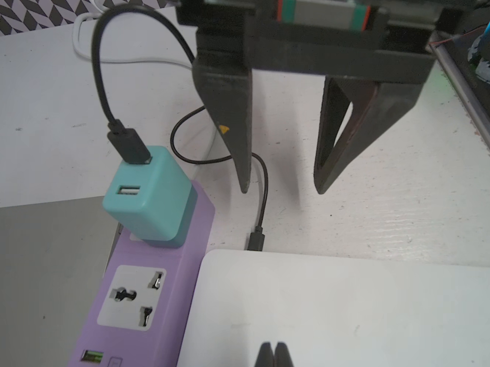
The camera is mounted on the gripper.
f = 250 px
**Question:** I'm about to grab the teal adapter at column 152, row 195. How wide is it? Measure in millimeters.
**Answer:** From the image, the width of the teal adapter at column 152, row 195 is estimated at 48 millimeters.

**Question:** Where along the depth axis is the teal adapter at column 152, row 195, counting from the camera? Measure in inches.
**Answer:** The estimated depth of the teal adapter at column 152, row 195 from the camera is 5 inches.

